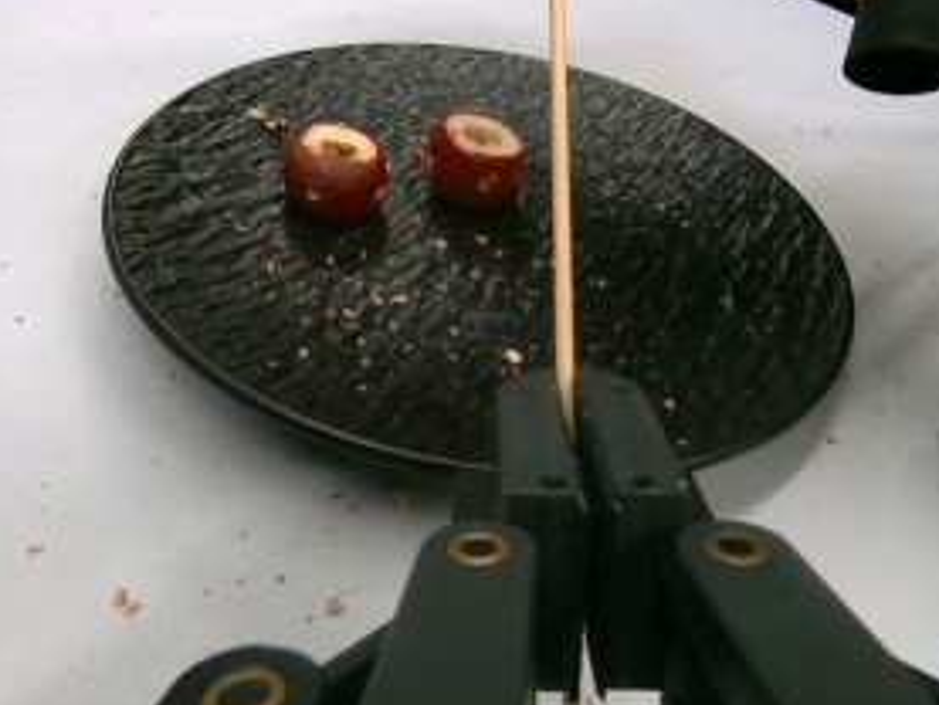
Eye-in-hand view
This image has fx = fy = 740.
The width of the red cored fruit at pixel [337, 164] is 29 millimeters.
